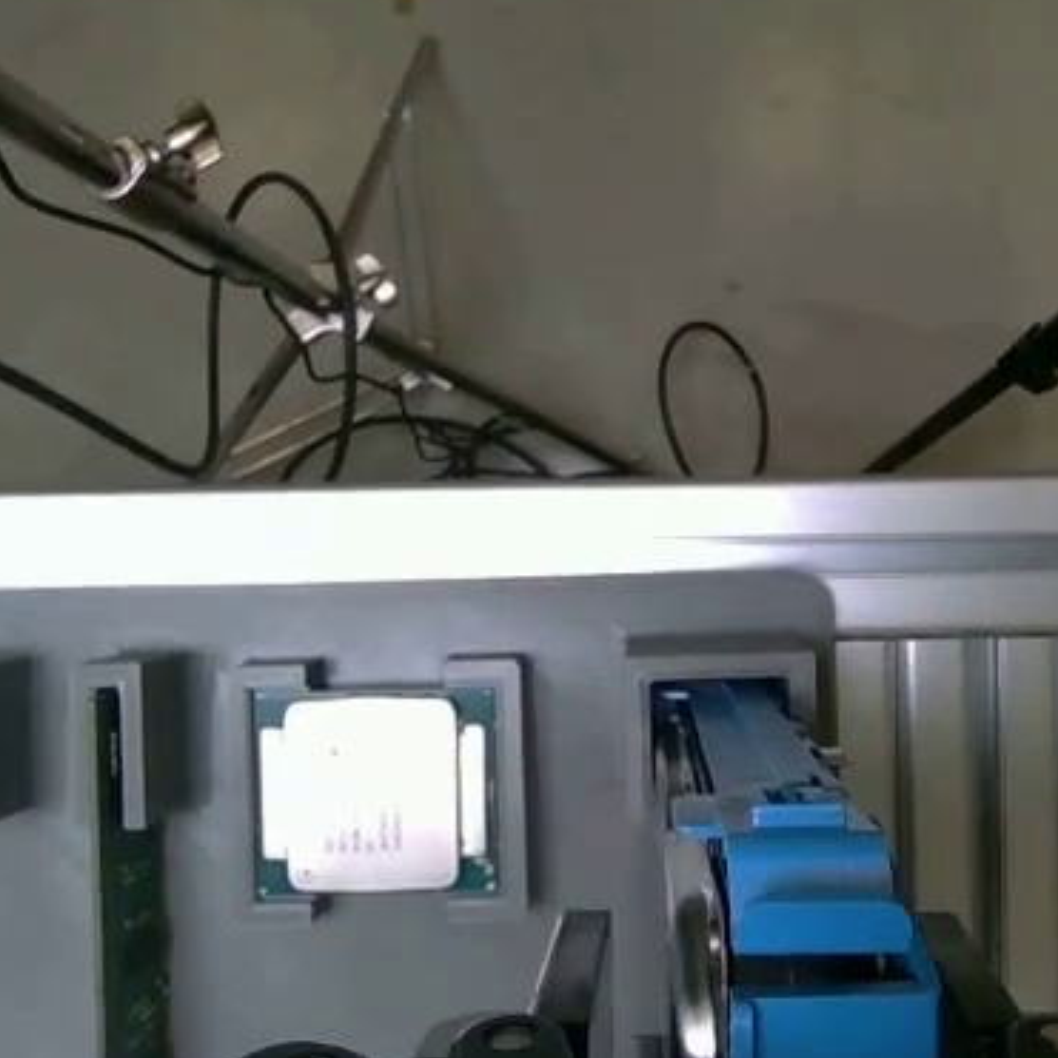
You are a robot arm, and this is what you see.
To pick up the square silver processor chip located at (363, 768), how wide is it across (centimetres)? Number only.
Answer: 4.3
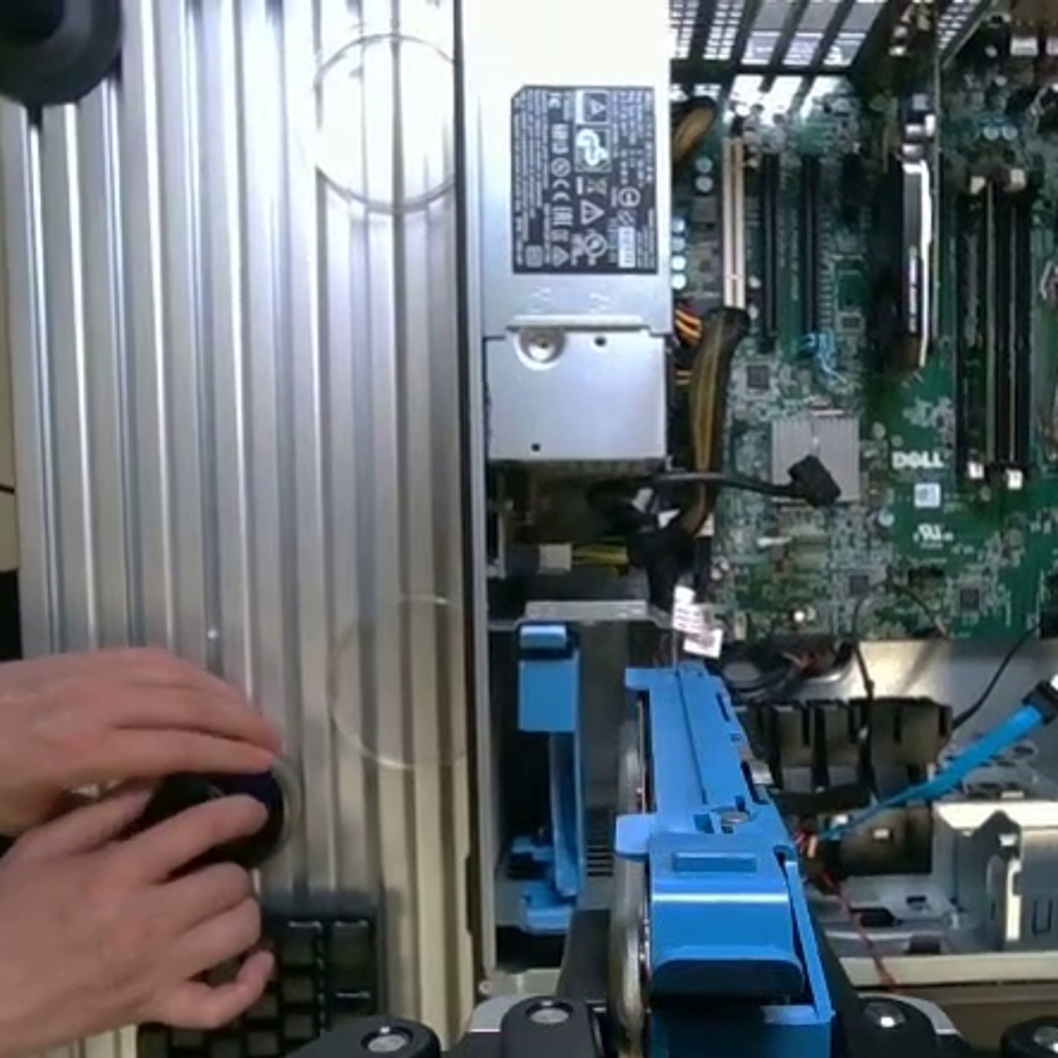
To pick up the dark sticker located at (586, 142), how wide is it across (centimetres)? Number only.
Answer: 4.9
